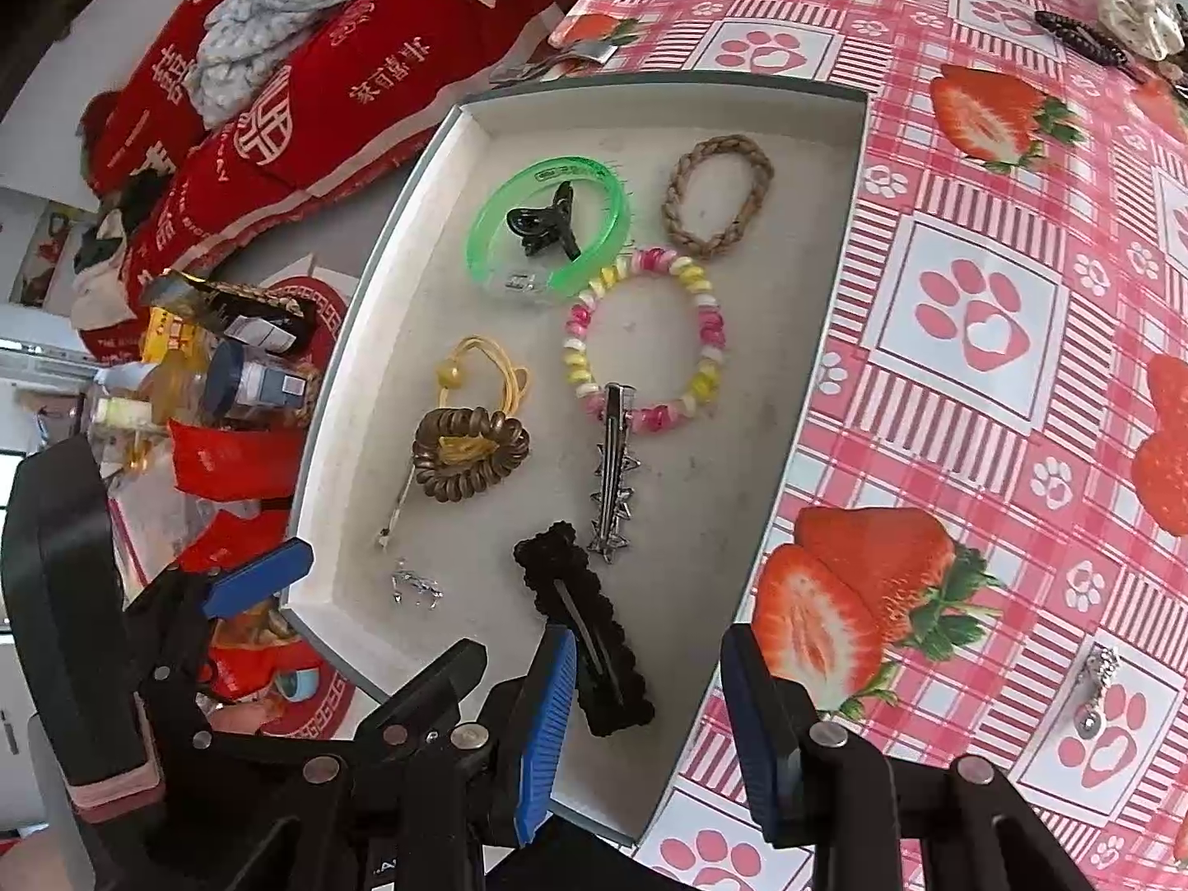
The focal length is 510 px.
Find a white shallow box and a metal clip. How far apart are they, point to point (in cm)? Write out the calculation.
White shallow box: pixel (706, 484), depth ~ 17.5 cm
Metal clip: pixel (615, 459), depth ~ 17.5 cm
Gap in the image plane ~ 3.3 cm
Depth gap = 17.5 - 17.5 = 0.0 cm
Distance = sqrt(gap in the image plane**2 + depth gap**2) = sqrt(3.3**2 + 0.0**2) = 3.3 cm
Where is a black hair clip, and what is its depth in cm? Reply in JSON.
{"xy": [542, 228], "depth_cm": 18.3}
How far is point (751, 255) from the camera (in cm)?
17.1
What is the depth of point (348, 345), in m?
0.21
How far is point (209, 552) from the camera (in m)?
0.34
